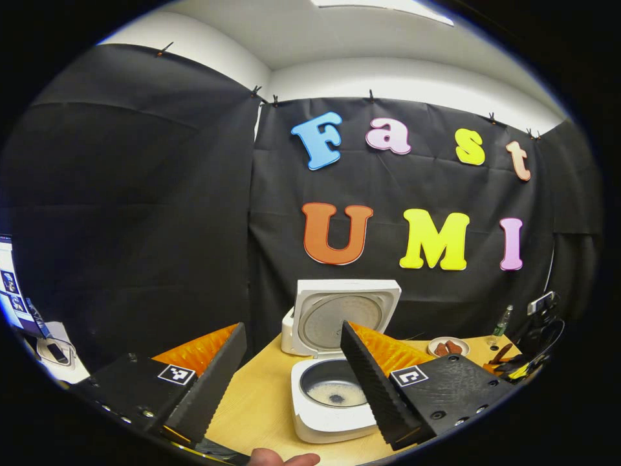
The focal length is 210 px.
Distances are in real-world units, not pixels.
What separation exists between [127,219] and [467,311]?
4.605 feet

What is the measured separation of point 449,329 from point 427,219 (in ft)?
2.02

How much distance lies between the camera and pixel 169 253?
0.58 metres

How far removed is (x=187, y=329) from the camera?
61.9cm

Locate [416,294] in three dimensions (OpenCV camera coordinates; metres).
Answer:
(0.480, 0.308, 0.801)

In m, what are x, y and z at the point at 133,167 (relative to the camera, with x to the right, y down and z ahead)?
(-0.528, -0.229, 0.417)

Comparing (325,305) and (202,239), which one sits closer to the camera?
(325,305)

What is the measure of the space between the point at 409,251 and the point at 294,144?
2.605 ft

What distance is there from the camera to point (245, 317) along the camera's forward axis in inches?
35.94

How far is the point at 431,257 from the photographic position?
0.81 m

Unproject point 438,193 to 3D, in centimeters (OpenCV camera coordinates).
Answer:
(59.1, -20.9, 80.6)

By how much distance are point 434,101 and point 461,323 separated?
4.361ft

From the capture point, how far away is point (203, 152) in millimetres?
661

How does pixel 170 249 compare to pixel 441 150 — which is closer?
pixel 170 249

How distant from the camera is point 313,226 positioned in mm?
928

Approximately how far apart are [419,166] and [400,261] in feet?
1.66

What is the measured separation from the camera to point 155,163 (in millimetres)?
489

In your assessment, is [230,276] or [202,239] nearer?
[202,239]

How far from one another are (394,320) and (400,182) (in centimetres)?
70.5

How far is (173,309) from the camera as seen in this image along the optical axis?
57.9 centimetres

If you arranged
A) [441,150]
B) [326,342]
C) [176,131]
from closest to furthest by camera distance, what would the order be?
[326,342] → [176,131] → [441,150]

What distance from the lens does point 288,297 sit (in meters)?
0.94

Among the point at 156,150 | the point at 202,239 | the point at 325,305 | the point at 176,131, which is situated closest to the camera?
the point at 325,305
